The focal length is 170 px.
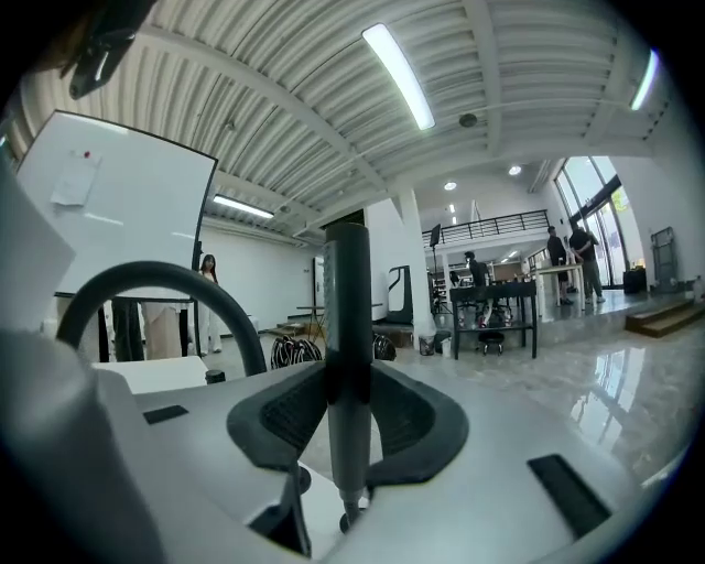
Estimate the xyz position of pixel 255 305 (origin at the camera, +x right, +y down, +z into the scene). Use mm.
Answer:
(-2519, 724, 4036)

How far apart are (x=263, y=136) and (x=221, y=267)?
3.14 metres

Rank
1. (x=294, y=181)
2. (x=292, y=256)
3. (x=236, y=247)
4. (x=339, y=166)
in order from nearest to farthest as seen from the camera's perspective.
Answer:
(x=339, y=166) → (x=294, y=181) → (x=236, y=247) → (x=292, y=256)

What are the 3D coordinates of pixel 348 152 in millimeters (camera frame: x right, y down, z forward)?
(-24, -1757, 2009)

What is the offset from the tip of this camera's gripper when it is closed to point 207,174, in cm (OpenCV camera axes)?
(-88.2, -70.0, 64.0)

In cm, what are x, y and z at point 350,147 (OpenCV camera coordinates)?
(0.7, -186.4, 201.1)

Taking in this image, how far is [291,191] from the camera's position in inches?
118.19

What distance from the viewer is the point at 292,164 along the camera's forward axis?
7.564 ft

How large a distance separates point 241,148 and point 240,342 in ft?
9.47

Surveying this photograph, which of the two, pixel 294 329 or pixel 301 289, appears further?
pixel 301 289

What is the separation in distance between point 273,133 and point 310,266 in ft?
13.09

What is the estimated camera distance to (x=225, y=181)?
2.20 metres

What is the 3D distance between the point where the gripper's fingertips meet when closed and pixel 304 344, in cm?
166.0

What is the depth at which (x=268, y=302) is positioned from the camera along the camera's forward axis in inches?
169.68

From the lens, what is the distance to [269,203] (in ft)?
10.45

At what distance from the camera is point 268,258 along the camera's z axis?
4.43 meters

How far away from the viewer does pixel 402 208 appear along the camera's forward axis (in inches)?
106.06

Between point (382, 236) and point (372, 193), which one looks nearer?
point (372, 193)

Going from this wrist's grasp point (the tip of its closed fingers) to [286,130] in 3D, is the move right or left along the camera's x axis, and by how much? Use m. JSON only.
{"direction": "left", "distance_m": 0.813}

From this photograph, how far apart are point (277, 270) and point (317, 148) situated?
346.7 cm

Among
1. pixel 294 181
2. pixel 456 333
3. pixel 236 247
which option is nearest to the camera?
pixel 456 333

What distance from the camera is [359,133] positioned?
183.0cm

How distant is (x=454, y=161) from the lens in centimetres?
209.6

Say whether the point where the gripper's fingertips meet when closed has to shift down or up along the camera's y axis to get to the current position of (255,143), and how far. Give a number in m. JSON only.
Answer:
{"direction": "up", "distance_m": 1.928}

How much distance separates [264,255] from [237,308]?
15.905 ft

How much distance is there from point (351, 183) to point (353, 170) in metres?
0.36

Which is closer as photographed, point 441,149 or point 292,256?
point 441,149
